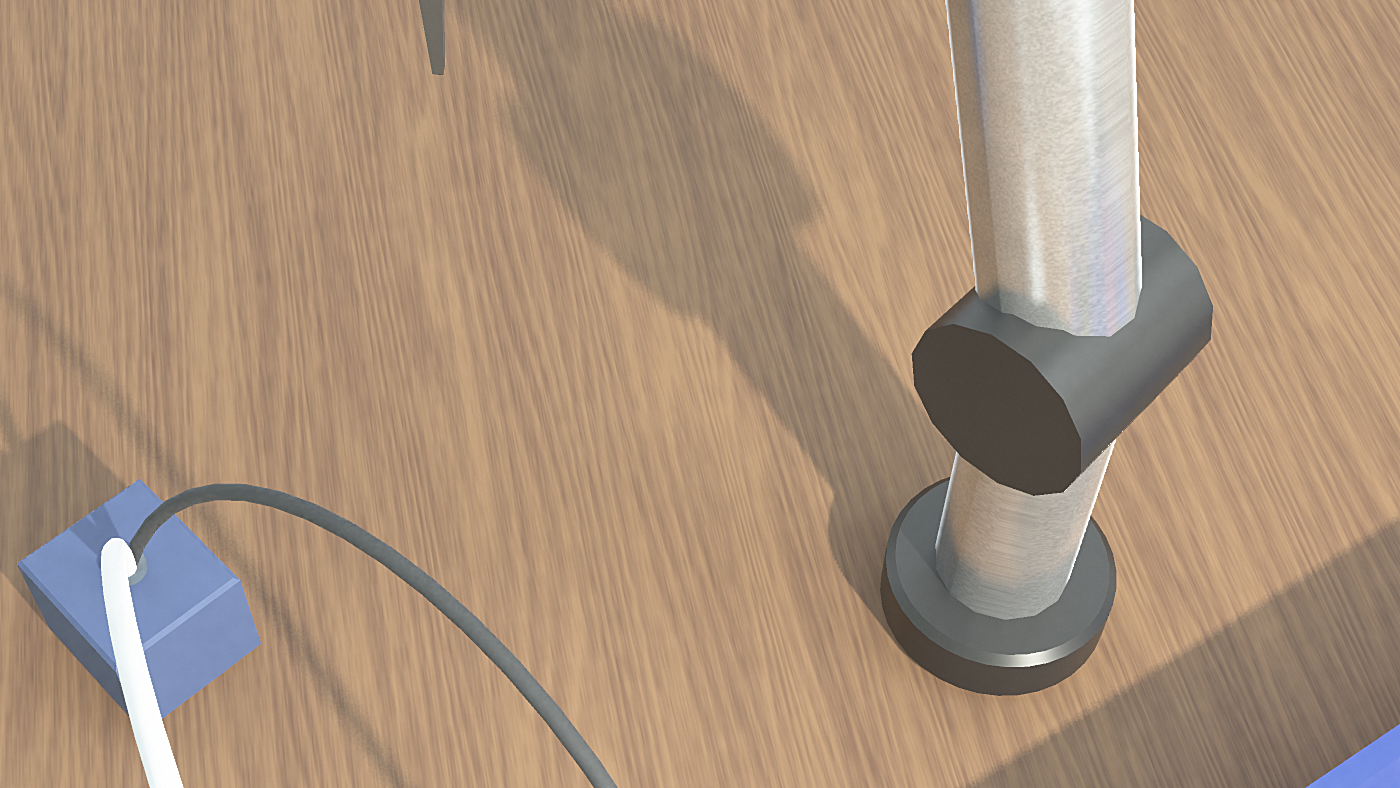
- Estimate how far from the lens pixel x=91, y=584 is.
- 32.8 inches
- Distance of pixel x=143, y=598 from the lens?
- 32.7 inches
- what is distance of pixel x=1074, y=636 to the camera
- 33.7 inches
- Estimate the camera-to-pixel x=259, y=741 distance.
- 33.7 inches
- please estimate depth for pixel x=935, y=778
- 33.5 inches
